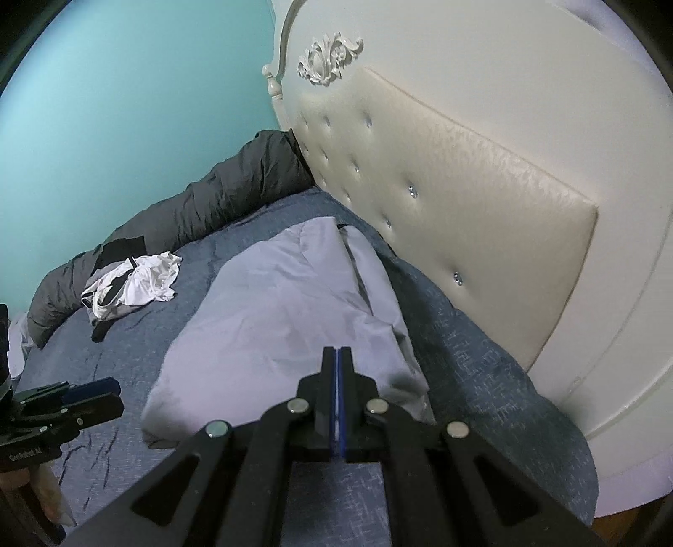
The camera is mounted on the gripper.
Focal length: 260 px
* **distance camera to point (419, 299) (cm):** 36.0
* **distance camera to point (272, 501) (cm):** 4.1
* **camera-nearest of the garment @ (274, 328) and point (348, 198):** garment @ (274, 328)
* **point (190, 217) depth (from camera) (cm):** 77.5
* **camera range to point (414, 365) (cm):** 15.4
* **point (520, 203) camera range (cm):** 16.4
